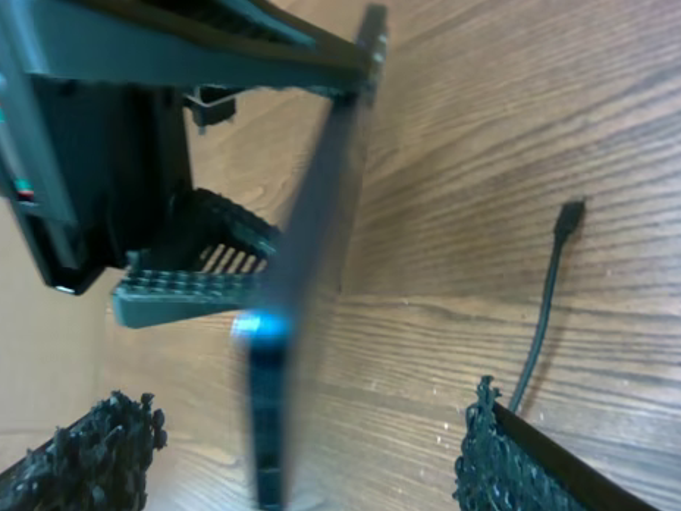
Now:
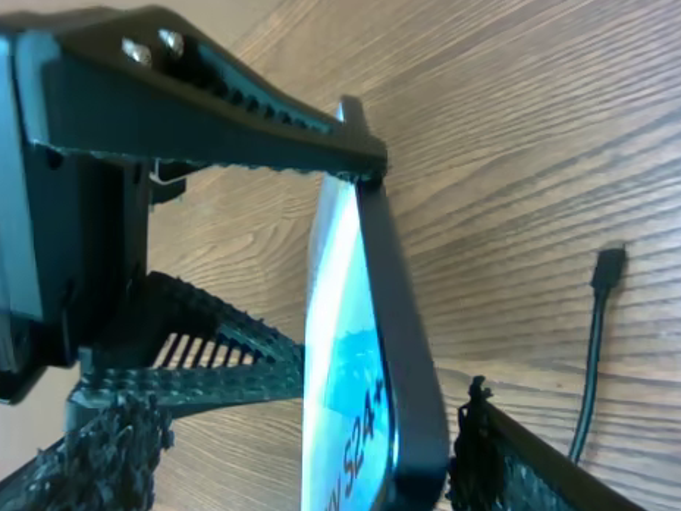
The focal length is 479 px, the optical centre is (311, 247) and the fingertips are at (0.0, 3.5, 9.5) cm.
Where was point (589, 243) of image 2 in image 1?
[556, 197]
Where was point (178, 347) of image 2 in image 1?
[213, 254]
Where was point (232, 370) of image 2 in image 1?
[252, 276]
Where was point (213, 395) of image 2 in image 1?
[230, 297]
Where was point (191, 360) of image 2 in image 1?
[222, 266]
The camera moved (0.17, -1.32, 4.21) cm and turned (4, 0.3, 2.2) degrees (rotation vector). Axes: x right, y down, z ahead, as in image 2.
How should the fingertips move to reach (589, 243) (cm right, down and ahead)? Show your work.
In image 1: (556, 197)
Lens distortion: small
Corrected for the turn = (556, 197) rotated by (-4, -0.3, -2.2) degrees = (550, 221)
Shift in x = 550 − 589 = -39 px
Pixels from centre = 550 − 311 = 239 px
Depth = (focal length × move right − pixels from centre × move ahead) ÷ shift = (479 × 0.17 − 239 × 4.21) ÷ (-39) = (81.43 − 1006.19) ÷ (-39) = -924.76 ÷ (-39) = 23.7 cm
Right of the camera = (x − centre x) × depth ÷ focal length = (589 − 311) × 23.7 ÷ 479 = 13.8 cm
Down from the camera = (y − centre y) × depth ÷ focal length = (243 − 247) × 23.7 ÷ 479 = -0.2 cm
Offset = (right, down, depth) − fingertips = (13.8, -0.2, 23.7) − (0.0, 3.5, 9.5) = (13.8, -3.7, 14.2) cm
Would closing now pinch that exact spot? no
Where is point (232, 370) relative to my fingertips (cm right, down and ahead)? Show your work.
In image 1: (252, 276)
Lens distortion: small
Corrected for the turn = (252, 276) rotated by (-4, -0.3, -2.2) degrees = (251, 312)
Shift in y = 312 − 370 = -58 px
Pixels from centre = 312 − 247 = 65 px
Depth = (focal length × move down − pixels from centre × move ahead) ÷ shift = (479 × (-1.32) − 65 × 4.21) ÷ (-58) = (-632.28 − 273.65) ÷ (-58) = -905.93 ÷ (-58) = 15.6 cm
Right of the camera = (x − centre x) × depth ÷ focal length = (232 − 311) × 15.6 ÷ 479 = -2.6 cm
Down from the camera = (y − centre y) × depth ÷ focal length = (370 − 247) × 15.6 ÷ 479 = 4.0 cm
Offset = (right, down, depth) − fingertips = (-2.6, 4.0, 15.6) − (0.0, 3.5, 9.5) = (-2.6, 0.5, 6.1) cm
Would closing now pinch that exact spot? no
